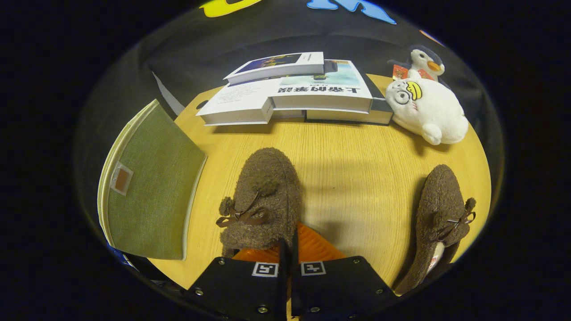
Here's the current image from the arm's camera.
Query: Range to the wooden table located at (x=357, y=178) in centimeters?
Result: approximately 19.8 cm
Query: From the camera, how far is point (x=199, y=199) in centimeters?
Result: approximately 23.0 cm
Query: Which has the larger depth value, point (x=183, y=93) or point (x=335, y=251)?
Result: point (x=183, y=93)
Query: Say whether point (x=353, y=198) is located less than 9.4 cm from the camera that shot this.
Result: nope
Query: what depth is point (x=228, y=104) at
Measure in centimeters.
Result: approximately 24.0 cm
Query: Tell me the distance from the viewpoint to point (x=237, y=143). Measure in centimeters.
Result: approximately 27.9 cm
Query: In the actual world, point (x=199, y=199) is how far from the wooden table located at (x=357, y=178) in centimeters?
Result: approximately 27.3 cm
